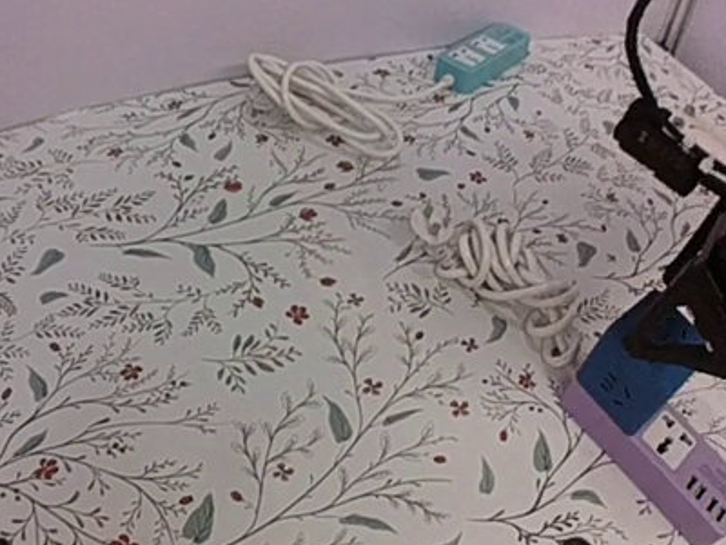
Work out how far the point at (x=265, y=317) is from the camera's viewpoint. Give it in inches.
~17.7 inches
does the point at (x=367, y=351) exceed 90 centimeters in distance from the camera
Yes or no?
no
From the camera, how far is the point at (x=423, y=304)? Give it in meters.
~0.474 meters
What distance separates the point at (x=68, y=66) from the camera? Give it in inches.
~21.6 inches
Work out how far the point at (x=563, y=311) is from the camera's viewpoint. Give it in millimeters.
~448 millimeters
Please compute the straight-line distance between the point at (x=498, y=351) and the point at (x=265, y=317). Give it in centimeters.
~17.4 centimeters
